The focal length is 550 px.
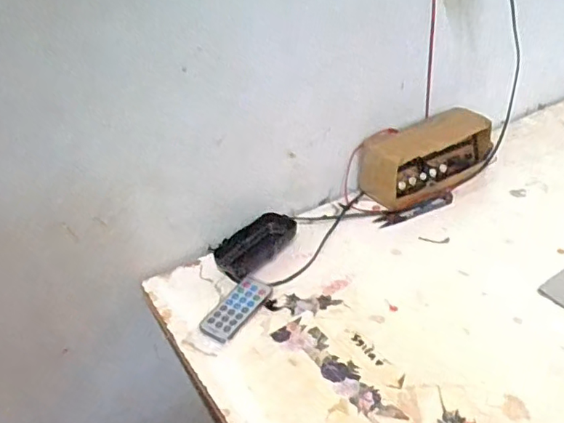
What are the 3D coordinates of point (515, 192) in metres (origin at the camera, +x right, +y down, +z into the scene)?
(0.309, -0.025, 0.713)

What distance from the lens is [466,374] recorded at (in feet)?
1.62

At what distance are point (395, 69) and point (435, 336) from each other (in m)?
0.35

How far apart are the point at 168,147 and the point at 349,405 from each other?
0.32 meters

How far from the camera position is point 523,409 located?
1.505 ft

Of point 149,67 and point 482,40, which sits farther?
point 482,40

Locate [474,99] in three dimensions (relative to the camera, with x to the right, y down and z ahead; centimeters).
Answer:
(28.5, -16.7, 80.3)

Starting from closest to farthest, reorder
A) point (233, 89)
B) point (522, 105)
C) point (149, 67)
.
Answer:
1. point (149, 67)
2. point (233, 89)
3. point (522, 105)

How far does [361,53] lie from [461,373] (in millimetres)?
389

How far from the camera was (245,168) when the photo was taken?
2.136 feet

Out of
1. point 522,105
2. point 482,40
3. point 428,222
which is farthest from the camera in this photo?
point 522,105

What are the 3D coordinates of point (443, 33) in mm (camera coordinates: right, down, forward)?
(214, -236, 718)

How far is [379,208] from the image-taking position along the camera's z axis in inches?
28.12

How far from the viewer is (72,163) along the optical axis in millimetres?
549

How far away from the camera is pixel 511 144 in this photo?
2.629 feet

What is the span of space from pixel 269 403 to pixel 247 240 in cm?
21.7

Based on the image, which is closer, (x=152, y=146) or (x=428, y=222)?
(x=152, y=146)

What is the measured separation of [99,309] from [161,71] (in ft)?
0.92

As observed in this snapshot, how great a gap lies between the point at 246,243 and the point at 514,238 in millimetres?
319

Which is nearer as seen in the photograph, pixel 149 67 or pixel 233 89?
pixel 149 67

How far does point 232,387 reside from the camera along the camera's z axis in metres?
0.51

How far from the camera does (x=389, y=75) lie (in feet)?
2.30

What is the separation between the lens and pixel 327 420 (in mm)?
473
